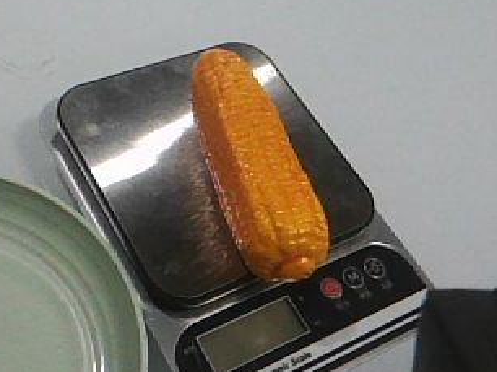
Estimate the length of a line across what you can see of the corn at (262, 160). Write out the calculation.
True span: about 4.3 cm
Edge pixels: (214, 181), (293, 147)
Span in pixels = sqrt((293 - 214)^2 + (181 - 147)^2) = 86 px
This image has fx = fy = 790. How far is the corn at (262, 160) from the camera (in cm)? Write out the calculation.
Depth = focal length * true span / span in pixels = 790 * 4.3 / 86 = 39.5 cm
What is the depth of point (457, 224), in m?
0.477
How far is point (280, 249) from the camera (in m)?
0.360
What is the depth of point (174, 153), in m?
0.423
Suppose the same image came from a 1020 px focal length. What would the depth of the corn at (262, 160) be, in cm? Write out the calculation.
Depth = focal length * true span / span in pixels = 1020 * 4.3 / 86 = 51.0 cm
